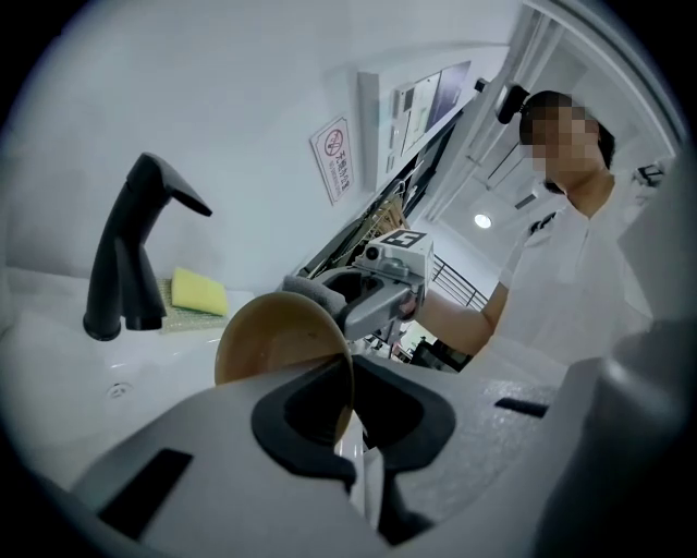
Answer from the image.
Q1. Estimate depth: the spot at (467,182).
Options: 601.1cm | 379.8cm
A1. 379.8cm

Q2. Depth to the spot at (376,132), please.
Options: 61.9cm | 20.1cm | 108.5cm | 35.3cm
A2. 35.3cm

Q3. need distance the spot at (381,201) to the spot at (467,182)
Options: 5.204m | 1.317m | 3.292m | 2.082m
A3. 5.204m

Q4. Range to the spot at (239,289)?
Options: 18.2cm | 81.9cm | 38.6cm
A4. 38.6cm

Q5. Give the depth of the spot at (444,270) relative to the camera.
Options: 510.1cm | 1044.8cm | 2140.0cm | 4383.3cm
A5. 510.1cm

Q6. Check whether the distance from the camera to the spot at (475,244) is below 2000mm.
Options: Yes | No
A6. No

